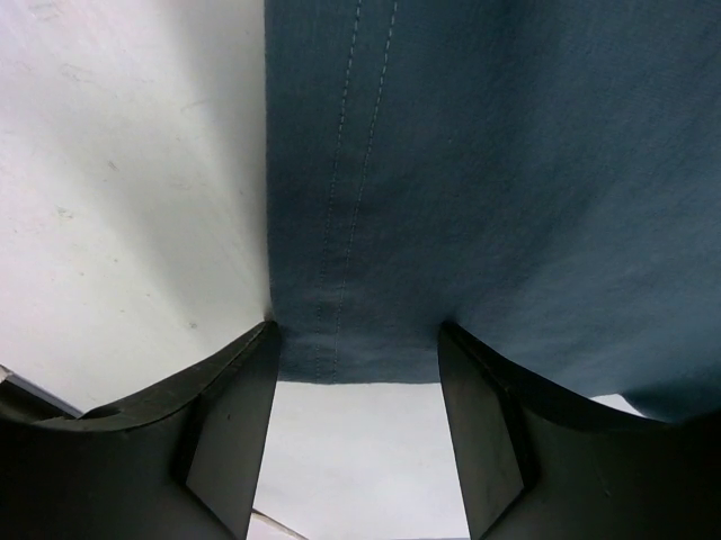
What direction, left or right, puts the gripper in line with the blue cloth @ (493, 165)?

right

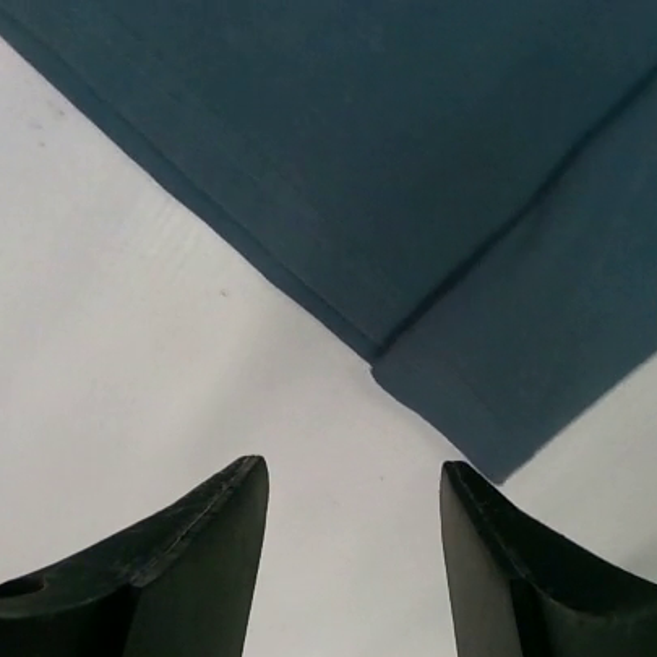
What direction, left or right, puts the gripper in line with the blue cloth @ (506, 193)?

right

